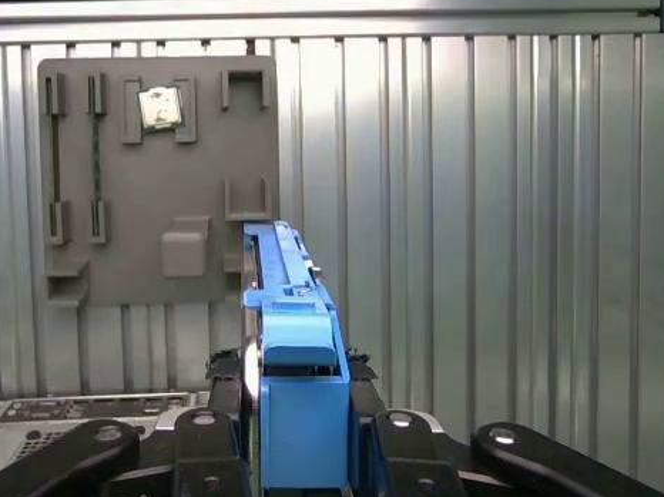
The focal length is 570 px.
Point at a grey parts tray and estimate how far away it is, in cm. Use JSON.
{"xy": [160, 150], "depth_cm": 49.2}
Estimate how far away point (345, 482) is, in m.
0.129
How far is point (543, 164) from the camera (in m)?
0.518
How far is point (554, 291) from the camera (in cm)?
52.5
